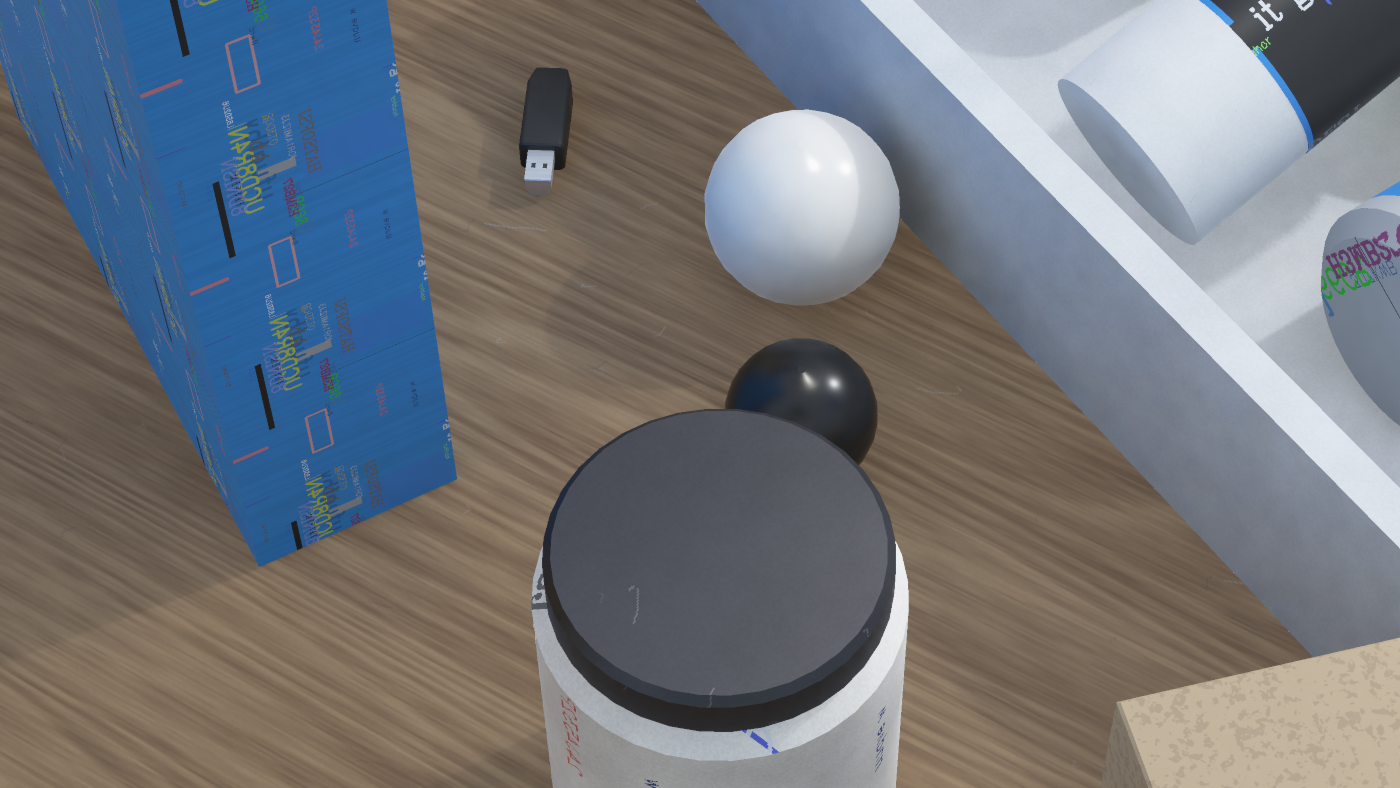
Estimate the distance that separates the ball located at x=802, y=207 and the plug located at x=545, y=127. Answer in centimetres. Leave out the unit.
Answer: 10.6
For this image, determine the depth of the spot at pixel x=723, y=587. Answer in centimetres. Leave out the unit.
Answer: 69.6
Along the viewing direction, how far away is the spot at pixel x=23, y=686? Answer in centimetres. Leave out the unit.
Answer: 82.8
